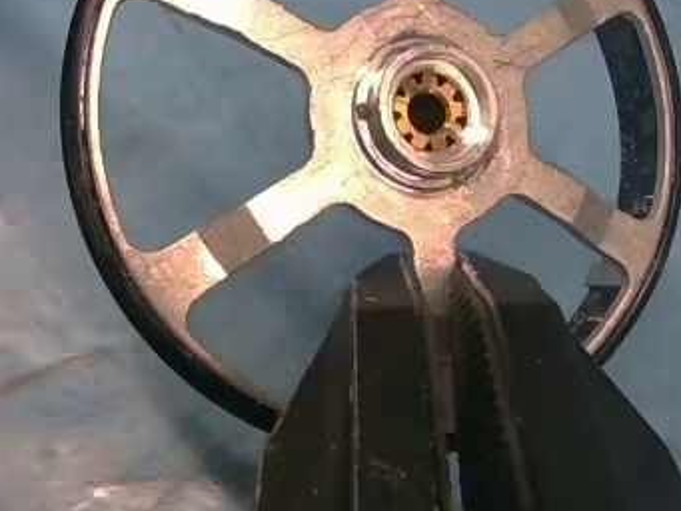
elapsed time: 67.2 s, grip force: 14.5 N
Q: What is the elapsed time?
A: 67.2 s
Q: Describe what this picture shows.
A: Two dark gripper jaws are positioned around one spoke of a metal wheel, with a bluish surface in the background.
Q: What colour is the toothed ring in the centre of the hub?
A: Gold or brass
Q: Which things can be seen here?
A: A spoked metal wheel, a pair of dark gripper jaws and a bluish surface behind them.
Q: Between the surface at column 218, row 144 and the spoked rotor near column 426, row 106, which is further from where the shot was taken?
A: the surface at column 218, row 144
